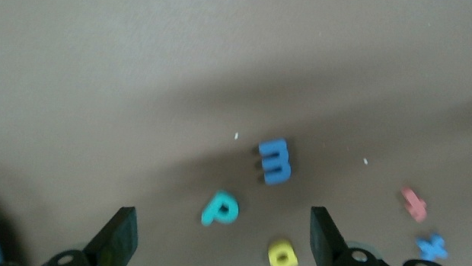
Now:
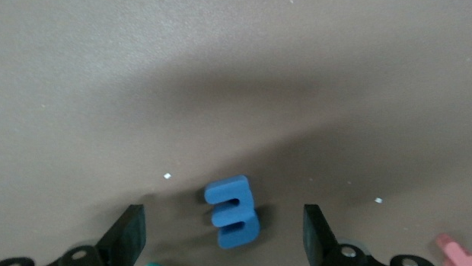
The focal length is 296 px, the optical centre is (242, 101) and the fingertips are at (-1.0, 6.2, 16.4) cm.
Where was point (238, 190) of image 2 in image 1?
[279, 147]
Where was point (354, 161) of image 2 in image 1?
[352, 135]
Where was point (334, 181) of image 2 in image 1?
[338, 147]
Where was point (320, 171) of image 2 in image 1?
[330, 139]
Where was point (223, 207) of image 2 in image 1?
[269, 158]
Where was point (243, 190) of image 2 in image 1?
[282, 148]
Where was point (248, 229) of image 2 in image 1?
[284, 172]
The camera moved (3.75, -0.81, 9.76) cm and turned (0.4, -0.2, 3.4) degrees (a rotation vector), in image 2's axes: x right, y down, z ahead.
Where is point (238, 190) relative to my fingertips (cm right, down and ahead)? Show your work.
Match in image 1: (279, 147)
Lens distortion: small
Corrected for the turn = (279, 147) rotated by (-0.4, 0.2, -3.4) degrees = (283, 147)
Shift in x = 283 - 238 = 45 px
Pixels from centre = 283 - 242 = 41 px
Depth = (focal length × move right - pixels from centre × move ahead) / shift = (296 × 3.75 - 41 × 9.76) / 45 = (1110 - 400.16) / 45 = 709.84 / 45 = 15.8 cm
Right of the camera = (x - centre x) × depth / focal length = (238 - 242) × 15.8 / 296 = -0.2 cm
Down from the camera = (y - centre y) × depth / focal length = (190 - 101) × 15.8 / 296 = 4.8 cm
From the fingertips = (right, down, depth) - fingertips = (-0.2, 4.8, 15.8) - (-1.0, 6.2, 16.4) = (0.8, -1.4, -0.6) cm
Between the fingers? maybe
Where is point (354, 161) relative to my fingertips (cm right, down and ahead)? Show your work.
Match in image 1: (352, 135)
Lens distortion: small
Corrected for the turn = (352, 135) rotated by (-0.4, 0.2, -3.4) degrees = (355, 131)
Shift in y = 131 - 161 = -30 px
Pixels from centre = 131 - 101 = 30 px
Depth = (focal length × move down - pixels from centre × move ahead) / shift = (296 × (-0.81) - 30 × 9.76) / (-30) = (-239.76 - 292.8) / (-30) = -532.56 / (-30) = 17.8 cm
Right of the camera = (x - centre x) × depth / focal length = (354 - 242) × 17.8 / 296 = 6.7 cm
Down from the camera = (y - centre y) × depth / focal length = (161 - 101) × 17.8 / 296 = 3.6 cm
From the fingertips = (right, down, depth) - fingertips = (6.7, 3.6, 17.8) - (-1.0, 6.2, 16.4) = (7.7, -2.6, 1.4) cm
Between the fingers? no
